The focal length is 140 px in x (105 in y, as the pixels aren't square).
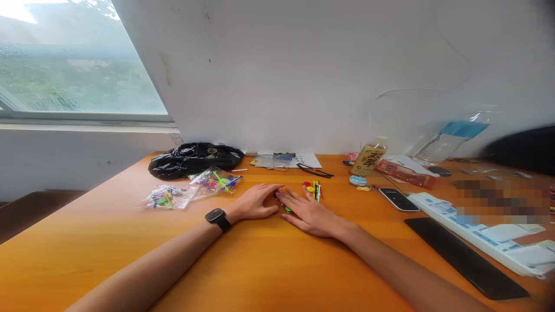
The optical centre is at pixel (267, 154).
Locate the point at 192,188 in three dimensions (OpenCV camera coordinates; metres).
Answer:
(-0.238, 0.143, 0.434)

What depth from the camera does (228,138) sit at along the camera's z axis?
0.637m

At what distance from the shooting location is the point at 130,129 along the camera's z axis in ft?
2.164

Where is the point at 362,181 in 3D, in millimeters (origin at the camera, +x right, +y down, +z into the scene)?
(323, 121, 466)

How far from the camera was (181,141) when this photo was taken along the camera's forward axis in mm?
631

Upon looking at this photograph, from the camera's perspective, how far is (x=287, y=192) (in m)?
0.410

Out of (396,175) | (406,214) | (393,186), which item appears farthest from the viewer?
(396,175)

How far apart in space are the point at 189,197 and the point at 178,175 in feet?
0.448

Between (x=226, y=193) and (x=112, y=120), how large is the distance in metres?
0.791

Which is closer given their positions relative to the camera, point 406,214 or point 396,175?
point 406,214

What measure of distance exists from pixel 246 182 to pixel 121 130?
0.718 m

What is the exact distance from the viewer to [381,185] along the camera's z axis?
0.470m

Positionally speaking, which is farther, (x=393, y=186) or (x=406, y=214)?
(x=393, y=186)

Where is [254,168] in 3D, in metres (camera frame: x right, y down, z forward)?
(-0.055, 0.075, 0.554)

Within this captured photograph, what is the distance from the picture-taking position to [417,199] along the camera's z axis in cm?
39.8

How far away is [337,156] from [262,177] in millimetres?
386

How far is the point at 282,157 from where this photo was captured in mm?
612

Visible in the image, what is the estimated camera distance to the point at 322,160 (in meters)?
0.618

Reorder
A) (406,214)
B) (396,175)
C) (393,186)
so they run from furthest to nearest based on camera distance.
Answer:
(396,175) > (393,186) > (406,214)

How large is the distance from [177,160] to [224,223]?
35.2cm

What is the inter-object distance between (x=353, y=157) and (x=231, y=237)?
61.9cm

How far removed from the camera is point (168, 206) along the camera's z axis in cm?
37.9
